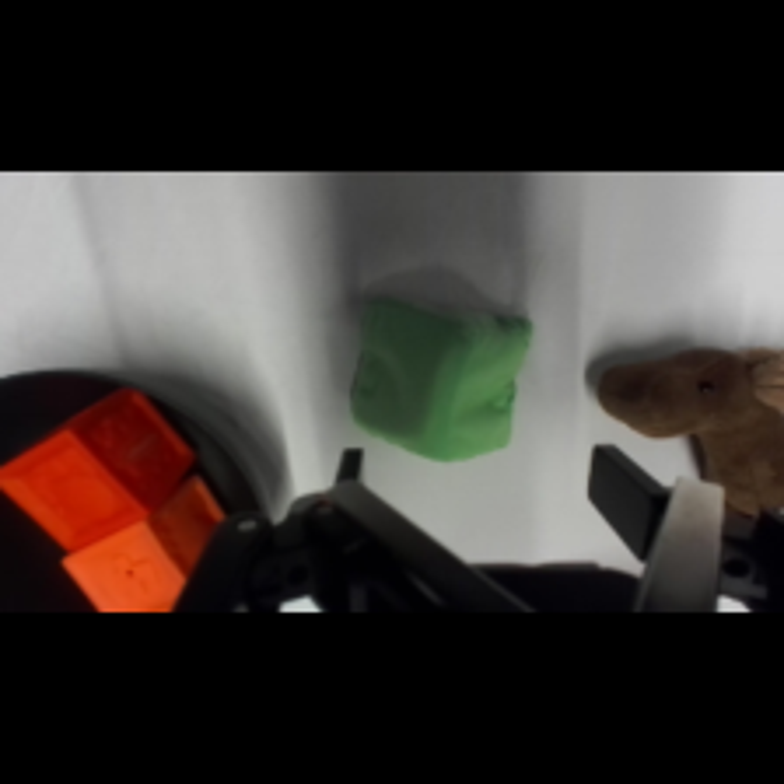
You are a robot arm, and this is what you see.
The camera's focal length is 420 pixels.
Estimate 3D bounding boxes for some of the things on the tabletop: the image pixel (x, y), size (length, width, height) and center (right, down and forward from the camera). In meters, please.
1. green bean bag: [432, 386]; [0.094, 0.078, 0.048]; [0.028, -0.005, 0.233] m

